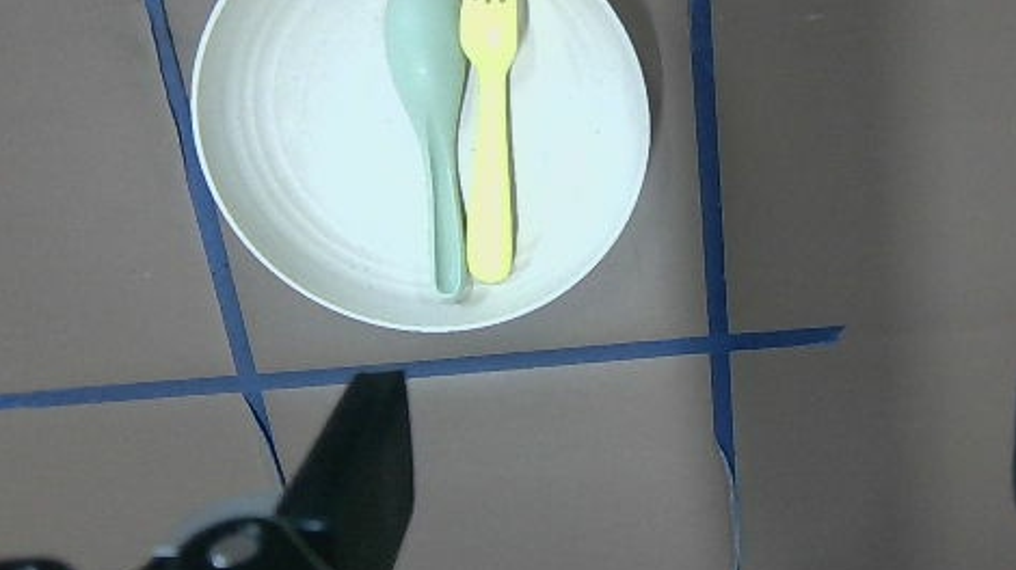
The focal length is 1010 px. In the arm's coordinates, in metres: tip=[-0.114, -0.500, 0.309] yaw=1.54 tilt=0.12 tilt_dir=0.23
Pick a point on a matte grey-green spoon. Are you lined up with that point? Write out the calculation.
Matte grey-green spoon: pixel (426, 55)
Going straight down, the gripper lands at: (656, 19)
Offset right in the picture ≈ -0.100 m
Offset up in the picture ≈ -0.011 m
Picture right, in the arm's axes = (cos(yaw), sin(yaw)) = (cos(1.54), sin(1.54)) = (0.031, 1.000)
Picture up, in the arm's axes = (-sin(yaw), cos(yaw)) = (-1.000, 0.031)
Move = offset right * picture right + offset up * picture up = -0.100 * (0.031, 1.000) + (-0.011) * (-1.000, 0.031) = (0.008, -0.100) m
Target = tip + move = (-0.114, -0.500) + (0.008, -0.100) = (-0.106, -0.600) m
Length of the move = sqrt(0.008^2 + (-0.100)^2) = 0.100 m
Lined up (within 0.02 m)? 0.100 >= 0.02, so no
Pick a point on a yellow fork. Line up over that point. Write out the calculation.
Yellow fork: pixel (487, 31)
Going straight down, the gripper lands at: (656, 19)
Offset right in the picture ≈ -0.073 m
Offset up in the picture ≈ 0.000 m
Picture right, in the arm's axes = (cos(yaw), sin(yaw)) = (cos(1.54), sin(1.54)) = (0.031, 1.000)
Picture up, in the arm's axes = (-sin(yaw), cos(yaw)) = (-1.000, 0.031)
Move = offset right * picture right + offset up * picture up = -0.073 * (0.031, 1.000) + 0.000 * (-1.000, 0.031) = (-0.002, -0.073) m
Target = tip + move = (-0.114, -0.500) + (-0.002, -0.073) = (-0.116, -0.573) m
Length of the move = sqrt((-0.002)^2 + (-0.073)^2) = 0.073 m
Lined up already (within 0.02 m)? 0.073 >= 0.02, so no
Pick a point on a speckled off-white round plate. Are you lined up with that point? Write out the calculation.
Speckled off-white round plate: pixel (310, 160)
Going straight down, the gripper lands at: (656, 19)
Offset right in the picture ≈ -0.161 m
Offset up in the picture ≈ -0.063 m
Picture right, in the arm's axes = (cos(yaw), sin(yaw)) = (cos(1.54), sin(1.54)) = (0.031, 1.000)
Picture up, in the arm's axes = (-sin(yaw), cos(yaw)) = (-1.000, 0.031)
Move = offset right * picture right + offset up * picture up = -0.161 * (0.031, 1.000) + (-0.063) * (-1.000, 0.031) = (0.058, -0.163) m
Target = tip + move = (-0.114, -0.500) + (0.058, -0.163) = (-0.056, -0.663) m
Length of the move = sqrt(0.058^2 + (-0.163)^2) = 0.173 m
Lined up (within 0.02 m)? 0.173 >= 0.02, so no
